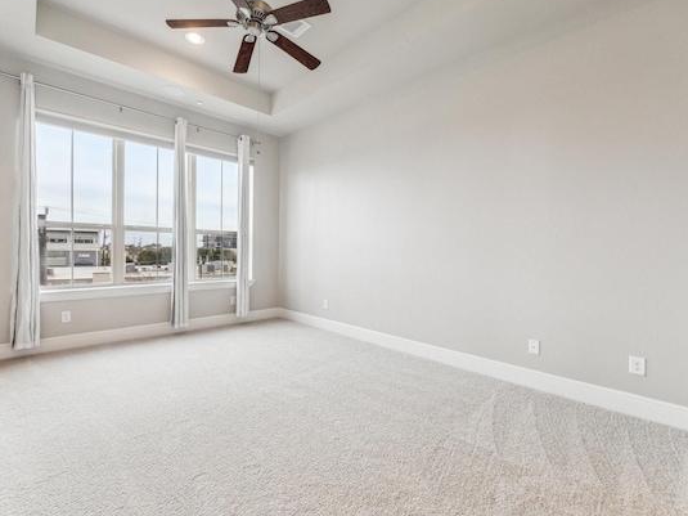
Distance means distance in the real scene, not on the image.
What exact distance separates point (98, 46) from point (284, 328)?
3691 millimetres

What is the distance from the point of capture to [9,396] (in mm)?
2312

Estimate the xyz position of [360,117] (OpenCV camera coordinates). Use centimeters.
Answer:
(19, -173, 417)

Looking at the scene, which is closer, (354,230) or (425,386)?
(425,386)

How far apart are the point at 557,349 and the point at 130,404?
3248 millimetres

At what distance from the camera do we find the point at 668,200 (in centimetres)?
240

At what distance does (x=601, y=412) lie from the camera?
2528 millimetres

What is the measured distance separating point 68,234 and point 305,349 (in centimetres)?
289

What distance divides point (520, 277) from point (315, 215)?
108 inches

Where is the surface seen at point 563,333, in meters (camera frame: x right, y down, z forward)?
(1.70, 0.59, 2.79)

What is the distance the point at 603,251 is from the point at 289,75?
3566 mm

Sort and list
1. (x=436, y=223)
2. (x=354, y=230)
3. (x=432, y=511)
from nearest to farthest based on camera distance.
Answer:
(x=432, y=511) < (x=436, y=223) < (x=354, y=230)

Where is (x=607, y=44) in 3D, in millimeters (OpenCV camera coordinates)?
(1871, -1531, 2566)

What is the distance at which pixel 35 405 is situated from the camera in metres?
2.21

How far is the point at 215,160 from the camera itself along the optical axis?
465 cm

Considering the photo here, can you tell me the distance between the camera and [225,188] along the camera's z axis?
15.8 feet

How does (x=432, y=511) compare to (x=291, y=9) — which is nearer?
(x=432, y=511)

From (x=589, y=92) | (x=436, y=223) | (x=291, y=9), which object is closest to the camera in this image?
(x=291, y=9)

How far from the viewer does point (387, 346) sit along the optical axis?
154 inches

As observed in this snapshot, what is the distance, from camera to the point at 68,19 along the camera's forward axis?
9.38ft

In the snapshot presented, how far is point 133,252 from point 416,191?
11.3ft

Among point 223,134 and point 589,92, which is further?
point 223,134

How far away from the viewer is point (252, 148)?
496cm
